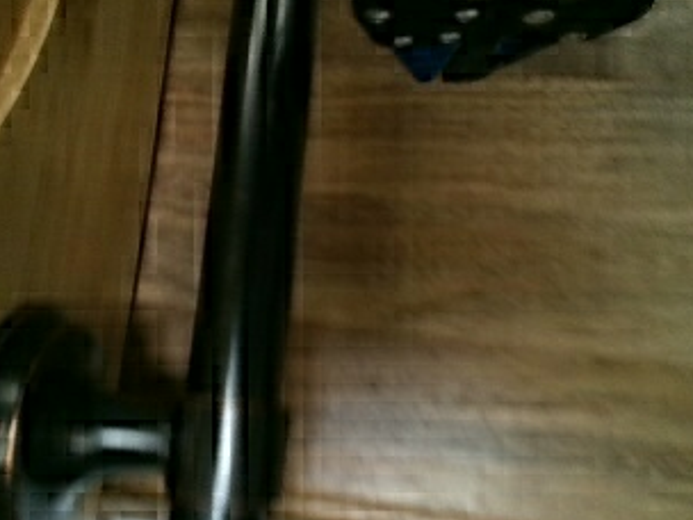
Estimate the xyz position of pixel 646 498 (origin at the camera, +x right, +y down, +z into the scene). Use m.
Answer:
(0.085, 0.067, 0.206)

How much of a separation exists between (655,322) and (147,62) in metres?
0.175

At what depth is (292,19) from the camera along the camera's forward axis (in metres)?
0.170

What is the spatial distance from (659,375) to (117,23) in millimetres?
187

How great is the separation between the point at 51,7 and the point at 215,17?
9.4 centimetres

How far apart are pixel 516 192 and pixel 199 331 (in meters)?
0.119

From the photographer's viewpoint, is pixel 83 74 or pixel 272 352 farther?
pixel 83 74

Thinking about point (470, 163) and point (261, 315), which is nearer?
point (261, 315)

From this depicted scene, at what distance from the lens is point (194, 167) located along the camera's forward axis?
0.769 ft

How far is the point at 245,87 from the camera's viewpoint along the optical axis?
0.164 m

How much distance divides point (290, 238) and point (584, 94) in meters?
0.126

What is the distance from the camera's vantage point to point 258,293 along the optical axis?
0.155m

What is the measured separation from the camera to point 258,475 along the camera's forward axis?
146mm

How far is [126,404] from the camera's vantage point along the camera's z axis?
15.1 centimetres

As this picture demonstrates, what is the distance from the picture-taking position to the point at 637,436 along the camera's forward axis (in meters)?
0.210

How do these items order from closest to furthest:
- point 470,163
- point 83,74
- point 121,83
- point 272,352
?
point 272,352 < point 83,74 < point 121,83 < point 470,163

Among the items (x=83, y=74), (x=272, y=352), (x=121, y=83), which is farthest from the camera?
(x=121, y=83)

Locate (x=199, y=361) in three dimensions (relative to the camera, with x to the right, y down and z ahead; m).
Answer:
(-0.032, 0.022, 0.153)

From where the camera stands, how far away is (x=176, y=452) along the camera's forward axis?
0.147 m

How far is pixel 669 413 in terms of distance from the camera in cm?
21.1

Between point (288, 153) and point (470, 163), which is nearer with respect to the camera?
point (288, 153)

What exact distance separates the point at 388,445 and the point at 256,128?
4.16 inches

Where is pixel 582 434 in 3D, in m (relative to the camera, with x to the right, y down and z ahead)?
(0.068, 0.051, 0.211)
